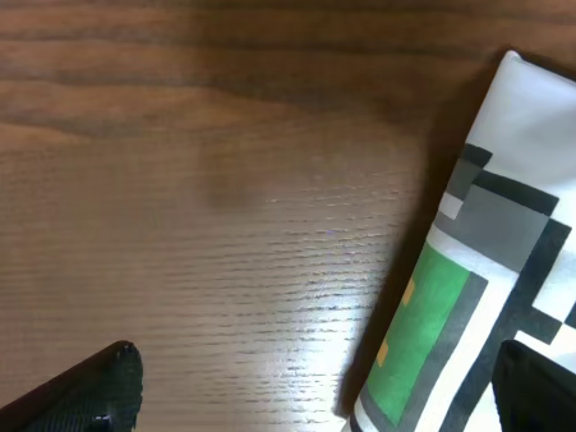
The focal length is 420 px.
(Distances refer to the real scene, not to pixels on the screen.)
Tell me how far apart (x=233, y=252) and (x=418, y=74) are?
3.95 inches

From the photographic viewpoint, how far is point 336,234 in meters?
0.167

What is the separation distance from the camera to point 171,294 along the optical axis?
0.179 m

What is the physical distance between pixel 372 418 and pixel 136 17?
0.571 feet

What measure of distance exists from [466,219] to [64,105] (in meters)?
0.156

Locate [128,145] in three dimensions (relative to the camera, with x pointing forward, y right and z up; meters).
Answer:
(0.167, -0.063, 0.028)

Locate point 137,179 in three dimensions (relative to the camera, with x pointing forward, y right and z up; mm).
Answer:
(170, -60, 15)

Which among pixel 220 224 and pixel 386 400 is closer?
pixel 386 400

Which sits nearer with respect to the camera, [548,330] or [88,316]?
[548,330]

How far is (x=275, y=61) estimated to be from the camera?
0.155m

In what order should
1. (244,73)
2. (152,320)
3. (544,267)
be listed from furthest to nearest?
(152,320)
(244,73)
(544,267)

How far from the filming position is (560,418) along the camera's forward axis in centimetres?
6.7

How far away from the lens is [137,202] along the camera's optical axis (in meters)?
0.172

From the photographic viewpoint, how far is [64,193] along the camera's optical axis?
174 millimetres

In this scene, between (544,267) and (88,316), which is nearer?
(544,267)

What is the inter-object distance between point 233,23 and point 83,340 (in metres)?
0.147

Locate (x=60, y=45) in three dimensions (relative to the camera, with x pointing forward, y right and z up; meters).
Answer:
(0.161, -0.086, 0.065)

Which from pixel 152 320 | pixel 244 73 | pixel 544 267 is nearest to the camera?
pixel 544 267

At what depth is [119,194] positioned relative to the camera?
17.2cm

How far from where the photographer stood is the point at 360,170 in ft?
0.528

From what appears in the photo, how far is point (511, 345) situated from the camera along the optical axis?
86mm

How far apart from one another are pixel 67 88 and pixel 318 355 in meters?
0.148
